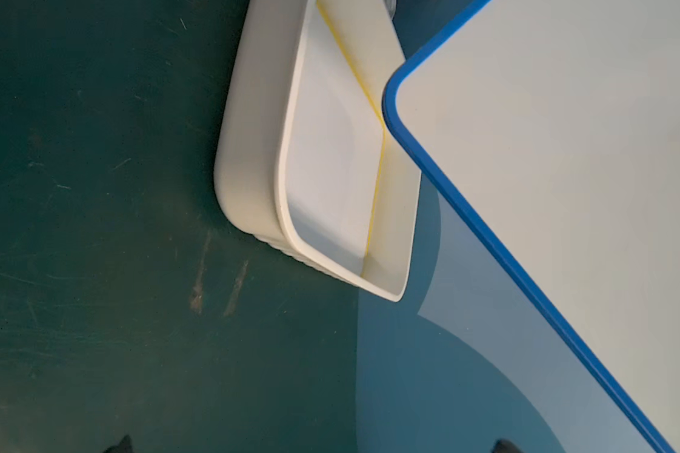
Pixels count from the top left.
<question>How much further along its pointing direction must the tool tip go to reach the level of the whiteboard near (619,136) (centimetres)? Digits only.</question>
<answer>13.7</answer>
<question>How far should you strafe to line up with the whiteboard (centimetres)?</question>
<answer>15.5 to the right</answer>
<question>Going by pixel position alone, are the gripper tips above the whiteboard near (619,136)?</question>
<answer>no</answer>
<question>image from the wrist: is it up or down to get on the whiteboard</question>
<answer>up</answer>
